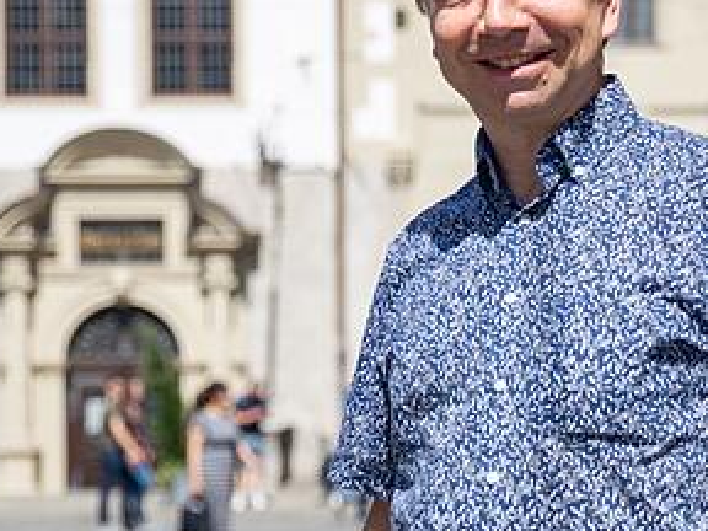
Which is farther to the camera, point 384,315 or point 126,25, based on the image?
point 126,25

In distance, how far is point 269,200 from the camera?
34.4 meters

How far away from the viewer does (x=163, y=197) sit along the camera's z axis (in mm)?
34015

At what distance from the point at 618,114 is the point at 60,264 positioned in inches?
1246

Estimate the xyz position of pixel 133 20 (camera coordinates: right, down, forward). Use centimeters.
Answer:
(-296, -330, 3464)

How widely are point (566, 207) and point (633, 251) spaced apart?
107 millimetres

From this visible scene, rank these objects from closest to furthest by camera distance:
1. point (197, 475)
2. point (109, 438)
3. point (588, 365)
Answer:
1. point (588, 365)
2. point (197, 475)
3. point (109, 438)

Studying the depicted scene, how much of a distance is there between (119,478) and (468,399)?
2141cm

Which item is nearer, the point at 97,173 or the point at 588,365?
the point at 588,365

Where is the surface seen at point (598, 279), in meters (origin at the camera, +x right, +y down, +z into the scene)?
(0.26, 0.01, 2.69)

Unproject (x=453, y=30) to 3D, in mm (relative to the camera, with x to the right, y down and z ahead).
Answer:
(110, -258, 2793)

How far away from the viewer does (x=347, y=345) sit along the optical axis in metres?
34.7

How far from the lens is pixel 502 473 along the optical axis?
2.67 meters

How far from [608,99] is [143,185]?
103ft

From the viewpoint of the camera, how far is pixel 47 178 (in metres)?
33.8

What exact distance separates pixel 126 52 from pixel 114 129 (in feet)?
4.31

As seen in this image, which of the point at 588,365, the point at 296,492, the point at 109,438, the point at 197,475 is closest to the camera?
the point at 588,365

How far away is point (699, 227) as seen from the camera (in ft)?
8.80

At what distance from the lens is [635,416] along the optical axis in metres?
2.64

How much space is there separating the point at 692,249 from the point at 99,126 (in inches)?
1261

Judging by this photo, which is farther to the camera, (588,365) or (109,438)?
(109,438)

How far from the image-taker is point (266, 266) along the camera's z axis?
34470mm

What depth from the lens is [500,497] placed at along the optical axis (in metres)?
2.67
